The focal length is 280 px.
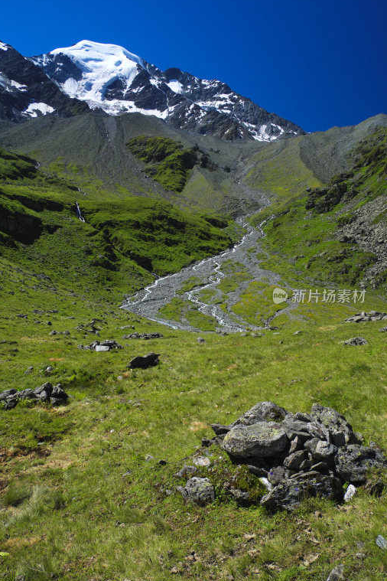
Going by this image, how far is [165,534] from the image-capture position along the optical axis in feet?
28.0

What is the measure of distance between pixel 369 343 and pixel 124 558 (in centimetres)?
2270

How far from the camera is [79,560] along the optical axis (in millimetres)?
8034

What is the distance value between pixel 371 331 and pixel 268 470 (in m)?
26.2

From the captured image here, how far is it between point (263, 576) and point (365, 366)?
1413cm

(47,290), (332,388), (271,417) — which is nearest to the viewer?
(271,417)

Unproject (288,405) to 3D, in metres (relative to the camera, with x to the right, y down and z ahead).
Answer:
(5.27, 6.44, 15.57)

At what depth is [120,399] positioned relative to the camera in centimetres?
2047

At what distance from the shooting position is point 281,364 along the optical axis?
75.9ft

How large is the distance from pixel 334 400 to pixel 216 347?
18936 millimetres

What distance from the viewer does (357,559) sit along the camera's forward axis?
6639 millimetres

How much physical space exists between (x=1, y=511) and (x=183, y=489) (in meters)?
6.49

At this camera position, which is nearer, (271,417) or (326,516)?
(326,516)

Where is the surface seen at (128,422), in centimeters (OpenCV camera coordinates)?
(-393, 803, 1670)

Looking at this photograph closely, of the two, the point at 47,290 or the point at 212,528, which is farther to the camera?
the point at 47,290

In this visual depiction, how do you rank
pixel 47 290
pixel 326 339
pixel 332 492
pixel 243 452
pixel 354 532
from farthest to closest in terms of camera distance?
pixel 47 290 > pixel 326 339 > pixel 243 452 > pixel 332 492 > pixel 354 532

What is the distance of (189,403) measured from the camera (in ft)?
60.4

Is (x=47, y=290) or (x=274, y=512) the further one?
(x=47, y=290)

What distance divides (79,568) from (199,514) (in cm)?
370

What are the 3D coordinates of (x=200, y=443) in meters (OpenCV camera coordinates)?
(0.33, 7.18, 12.96)

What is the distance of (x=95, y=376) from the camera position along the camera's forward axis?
23819 mm

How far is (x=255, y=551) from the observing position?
7.53 m

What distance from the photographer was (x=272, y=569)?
6.99 meters
